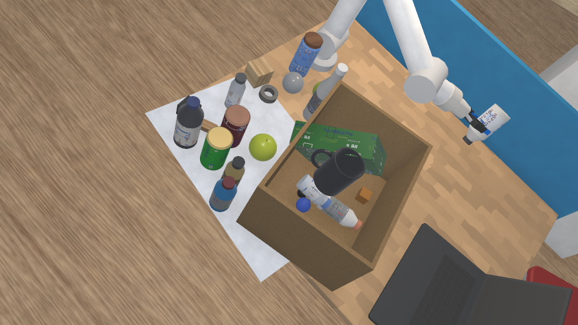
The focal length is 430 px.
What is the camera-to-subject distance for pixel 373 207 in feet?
3.985

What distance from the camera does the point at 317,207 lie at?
1.172 metres

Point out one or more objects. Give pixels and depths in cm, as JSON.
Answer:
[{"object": "laptop", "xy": [461, 291], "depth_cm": 118.3}, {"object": "bottle", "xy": [489, 122], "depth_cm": 123.4}, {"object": "can", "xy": [216, 147], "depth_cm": 102.6}]

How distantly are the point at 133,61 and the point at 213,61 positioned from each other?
36.2 centimetres

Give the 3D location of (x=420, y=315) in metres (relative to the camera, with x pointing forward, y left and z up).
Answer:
(1.111, -0.341, -0.398)

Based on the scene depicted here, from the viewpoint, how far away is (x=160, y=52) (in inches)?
78.54

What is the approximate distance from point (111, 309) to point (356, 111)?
3.422ft

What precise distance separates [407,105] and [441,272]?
0.579 metres

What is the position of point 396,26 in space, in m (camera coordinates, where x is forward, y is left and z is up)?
(1.115, -0.280, 0.354)

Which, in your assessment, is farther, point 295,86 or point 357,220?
point 295,86

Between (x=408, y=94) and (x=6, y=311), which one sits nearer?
(x=408, y=94)

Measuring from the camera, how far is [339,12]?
124.0 cm

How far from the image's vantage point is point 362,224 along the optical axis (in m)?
1.194

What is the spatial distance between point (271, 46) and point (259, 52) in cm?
8.7

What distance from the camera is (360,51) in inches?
60.23

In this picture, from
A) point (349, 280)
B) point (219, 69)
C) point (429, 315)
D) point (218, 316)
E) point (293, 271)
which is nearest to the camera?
point (349, 280)

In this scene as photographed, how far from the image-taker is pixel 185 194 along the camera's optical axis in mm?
1712

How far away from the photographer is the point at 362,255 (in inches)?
39.41
